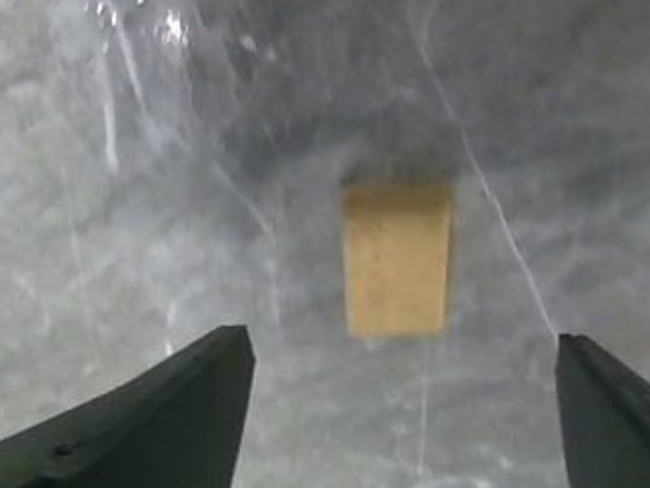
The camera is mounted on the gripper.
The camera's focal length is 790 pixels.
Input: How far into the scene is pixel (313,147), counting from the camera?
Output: 15.9 cm
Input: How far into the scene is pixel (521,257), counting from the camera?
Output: 17.5 cm
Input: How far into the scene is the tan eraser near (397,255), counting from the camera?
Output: 15.9 cm
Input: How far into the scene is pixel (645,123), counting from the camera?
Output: 15.3 cm
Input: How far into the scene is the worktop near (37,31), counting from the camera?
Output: 14.7 cm
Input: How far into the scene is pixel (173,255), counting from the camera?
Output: 17.7 cm
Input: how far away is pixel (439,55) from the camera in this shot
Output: 14.6 cm
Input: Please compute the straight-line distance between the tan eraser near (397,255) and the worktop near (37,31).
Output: 7.8 cm
